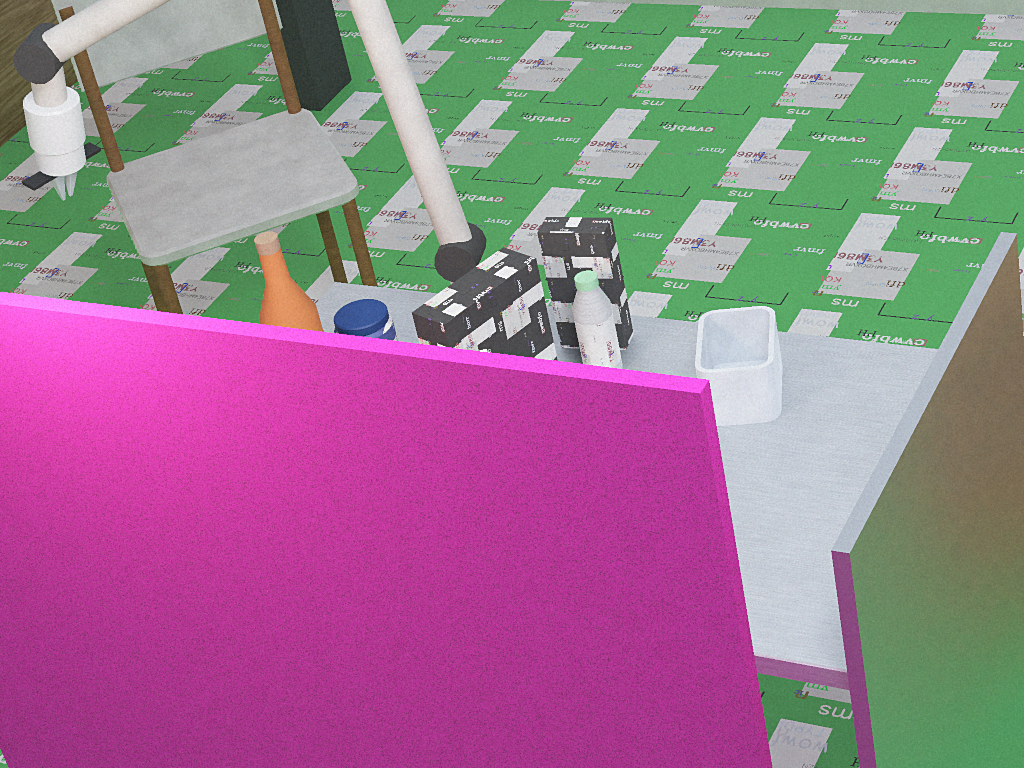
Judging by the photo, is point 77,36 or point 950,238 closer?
point 77,36

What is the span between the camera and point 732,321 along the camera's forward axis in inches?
111.14

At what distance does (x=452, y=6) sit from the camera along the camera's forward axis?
232.50 inches

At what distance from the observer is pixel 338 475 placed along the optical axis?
82.81 inches

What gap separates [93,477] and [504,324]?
2.233ft

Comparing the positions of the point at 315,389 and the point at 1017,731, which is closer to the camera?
the point at 315,389

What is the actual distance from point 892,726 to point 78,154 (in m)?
1.333

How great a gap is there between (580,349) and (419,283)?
1899 mm

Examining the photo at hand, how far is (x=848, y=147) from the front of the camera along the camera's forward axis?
4892mm

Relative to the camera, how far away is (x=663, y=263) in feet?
15.207

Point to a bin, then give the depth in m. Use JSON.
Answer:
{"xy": [741, 348], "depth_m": 2.846}

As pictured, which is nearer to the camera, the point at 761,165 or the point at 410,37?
the point at 761,165

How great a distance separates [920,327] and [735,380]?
1.642 m

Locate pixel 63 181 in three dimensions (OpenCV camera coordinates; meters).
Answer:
(-0.614, -0.277, 3.000)

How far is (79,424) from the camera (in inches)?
88.09

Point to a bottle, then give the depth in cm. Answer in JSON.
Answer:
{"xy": [595, 323], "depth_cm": 283.8}

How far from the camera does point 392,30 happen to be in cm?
276.0

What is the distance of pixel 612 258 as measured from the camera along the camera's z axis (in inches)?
112.88

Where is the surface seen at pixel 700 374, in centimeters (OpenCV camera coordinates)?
(23.4, -1.2, 272.1)
